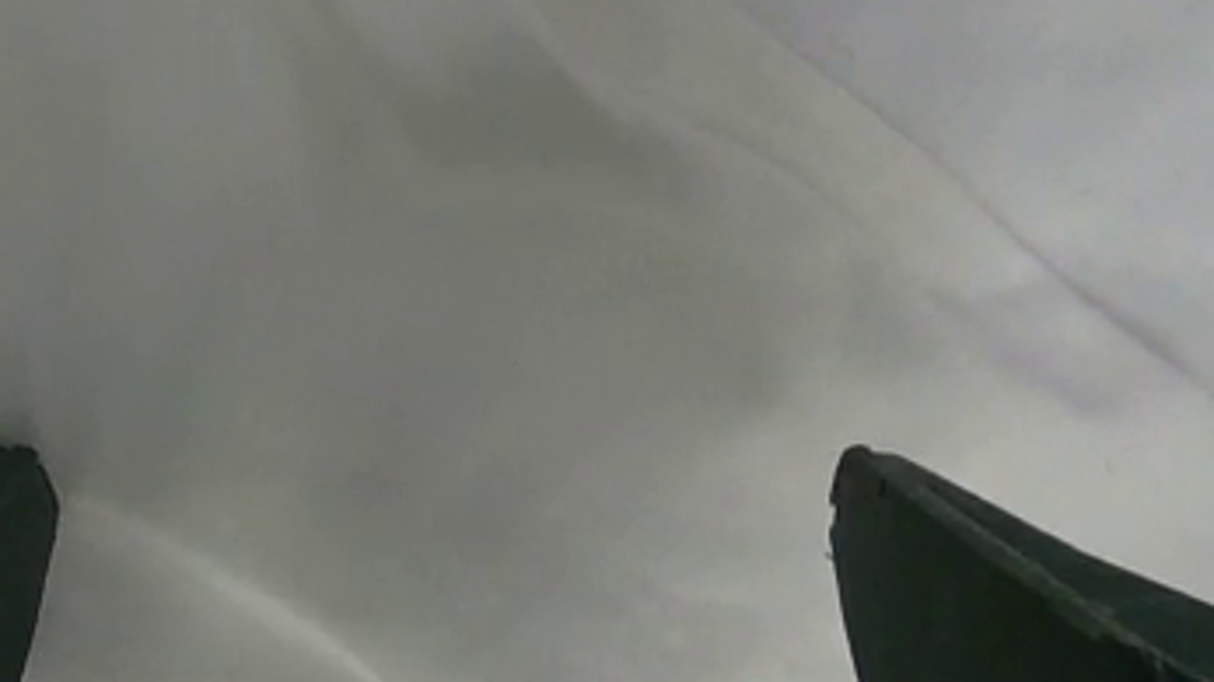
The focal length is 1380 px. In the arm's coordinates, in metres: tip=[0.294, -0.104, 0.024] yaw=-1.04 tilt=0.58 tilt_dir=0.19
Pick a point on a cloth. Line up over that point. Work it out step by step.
Cloth: pixel (15, 12)
Going straight down, the gripper lands at: (413, 443)
Offset right in the image ~ -0.040 m
Offset up in the image ~ 0.050 m
Image right, in the arm's axes = (cos(yaw), sin(yaw)) = (cos(-1.04), sin(-1.04)) = (0.506, -0.862)
Image up, in the arm's axes = (-sin(yaw), cos(yaw)) = (0.862, 0.506)
Move = offset right * image right + offset up * image up = -0.040 * (0.506, -0.862) + 0.050 * (0.862, 0.506) = (0.023, 0.060) m
Goal = tip + move = (0.294, -0.104) + (0.023, 0.060) = (0.317, -0.044) m
Length of the move = sqrt(0.023**2 + 0.060**2) = 0.064 m
Lined up before moving (within 0.02 m)? 0.064 >= 0.02, so no
